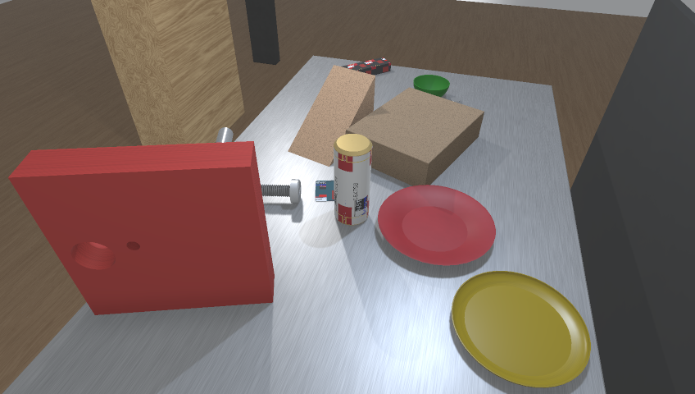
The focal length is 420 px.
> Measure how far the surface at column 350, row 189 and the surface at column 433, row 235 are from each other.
about 144 millimetres
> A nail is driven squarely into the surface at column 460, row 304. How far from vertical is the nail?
about 21 degrees
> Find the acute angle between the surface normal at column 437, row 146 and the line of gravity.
about 0 degrees
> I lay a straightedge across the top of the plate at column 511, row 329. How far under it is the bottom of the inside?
about 10 millimetres
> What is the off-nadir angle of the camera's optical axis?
about 50 degrees
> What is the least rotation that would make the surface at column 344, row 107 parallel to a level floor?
about 34 degrees
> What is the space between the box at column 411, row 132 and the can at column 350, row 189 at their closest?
about 95 millimetres
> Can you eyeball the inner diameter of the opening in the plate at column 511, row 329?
about 155 millimetres
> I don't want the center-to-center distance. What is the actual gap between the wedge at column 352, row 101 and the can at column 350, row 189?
about 107 millimetres
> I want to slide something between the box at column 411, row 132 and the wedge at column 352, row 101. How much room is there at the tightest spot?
about 8 millimetres
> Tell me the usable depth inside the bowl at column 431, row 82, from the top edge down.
about 36 millimetres
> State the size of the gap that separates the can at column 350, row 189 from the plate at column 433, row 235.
about 16 millimetres
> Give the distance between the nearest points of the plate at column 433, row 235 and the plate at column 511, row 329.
about 20 millimetres
